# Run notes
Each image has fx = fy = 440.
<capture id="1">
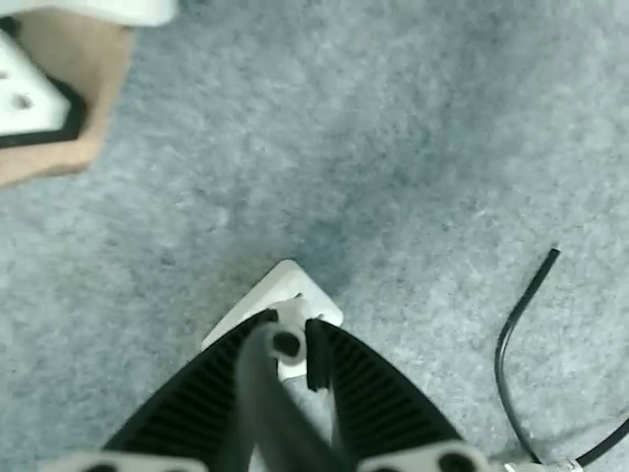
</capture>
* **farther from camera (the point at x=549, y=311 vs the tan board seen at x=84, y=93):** point at x=549, y=311
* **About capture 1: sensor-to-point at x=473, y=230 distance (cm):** 19.9
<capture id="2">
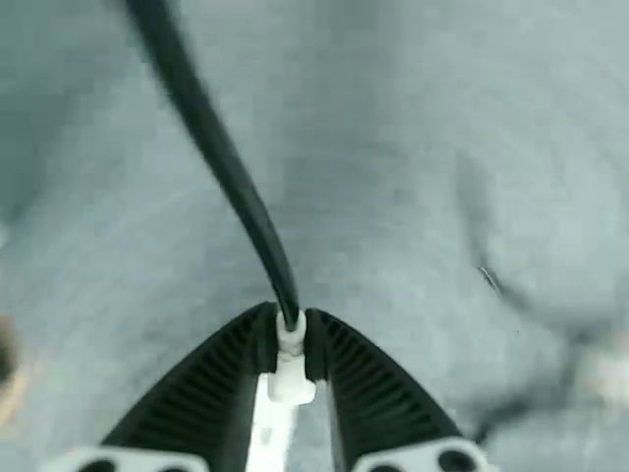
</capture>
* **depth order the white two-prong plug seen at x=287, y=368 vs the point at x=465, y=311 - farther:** point at x=465, y=311
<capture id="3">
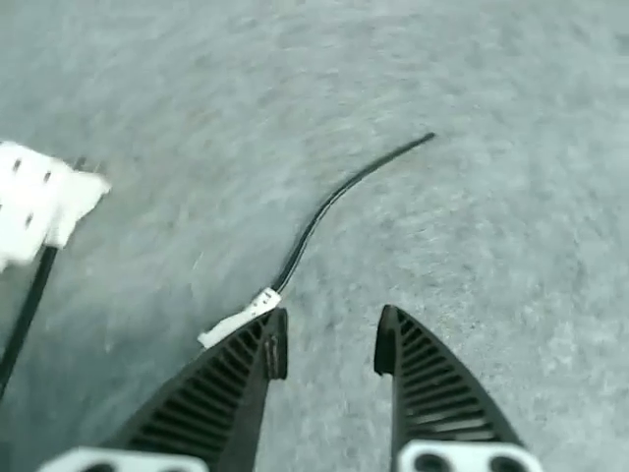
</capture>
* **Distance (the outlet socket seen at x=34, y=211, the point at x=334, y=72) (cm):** 17.9
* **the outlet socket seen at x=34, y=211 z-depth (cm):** 20.4
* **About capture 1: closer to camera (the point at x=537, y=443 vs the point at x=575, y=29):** point at x=575, y=29
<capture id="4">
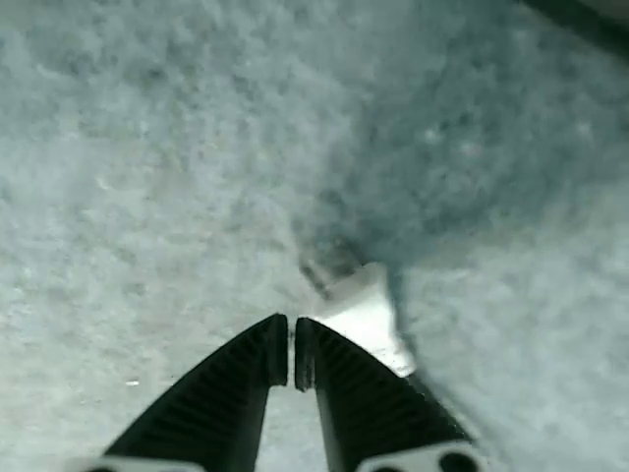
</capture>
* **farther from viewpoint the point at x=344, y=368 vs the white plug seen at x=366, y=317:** white plug seen at x=366, y=317
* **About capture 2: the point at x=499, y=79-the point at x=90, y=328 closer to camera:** point at x=90, y=328
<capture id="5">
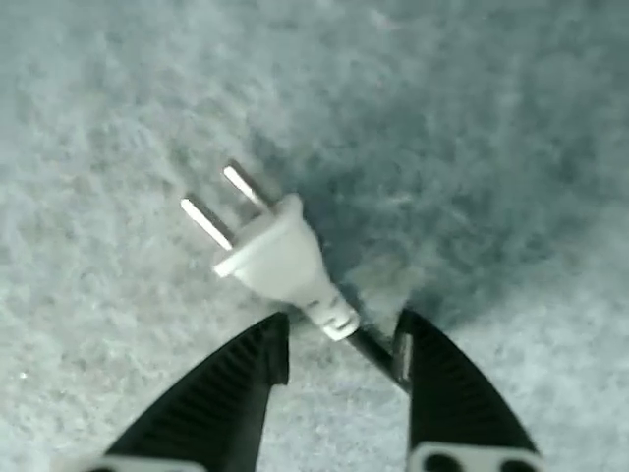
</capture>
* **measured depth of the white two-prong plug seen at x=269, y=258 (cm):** 9.7
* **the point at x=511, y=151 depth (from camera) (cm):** 10.1
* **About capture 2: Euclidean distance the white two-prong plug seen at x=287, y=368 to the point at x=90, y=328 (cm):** 9.8
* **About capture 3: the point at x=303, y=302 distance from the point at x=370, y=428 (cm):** 6.3
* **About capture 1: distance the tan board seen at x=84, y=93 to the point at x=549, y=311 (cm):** 22.3
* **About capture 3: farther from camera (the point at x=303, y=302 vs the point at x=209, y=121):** point at x=209, y=121
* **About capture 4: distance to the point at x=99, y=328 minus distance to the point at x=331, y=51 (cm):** 3.8
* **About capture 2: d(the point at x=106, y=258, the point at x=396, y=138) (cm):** 13.2
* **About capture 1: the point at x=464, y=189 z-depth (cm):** 19.3
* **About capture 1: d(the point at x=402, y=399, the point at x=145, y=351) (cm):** 11.2
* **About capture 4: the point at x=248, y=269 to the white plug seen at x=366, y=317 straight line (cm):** 4.0
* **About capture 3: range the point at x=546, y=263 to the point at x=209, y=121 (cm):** 19.8
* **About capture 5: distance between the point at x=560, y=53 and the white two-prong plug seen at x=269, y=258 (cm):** 7.5
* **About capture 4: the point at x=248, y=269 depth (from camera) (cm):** 13.9
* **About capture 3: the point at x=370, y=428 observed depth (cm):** 19.2
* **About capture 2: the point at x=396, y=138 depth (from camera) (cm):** 19.9
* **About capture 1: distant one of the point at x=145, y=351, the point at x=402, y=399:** point at x=145, y=351
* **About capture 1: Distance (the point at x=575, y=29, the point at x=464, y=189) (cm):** 8.5
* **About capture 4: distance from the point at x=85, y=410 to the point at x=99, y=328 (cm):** 3.9
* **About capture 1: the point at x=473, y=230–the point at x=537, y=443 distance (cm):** 13.4
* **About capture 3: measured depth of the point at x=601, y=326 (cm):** 21.1
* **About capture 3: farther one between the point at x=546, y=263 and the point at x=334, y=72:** point at x=334, y=72
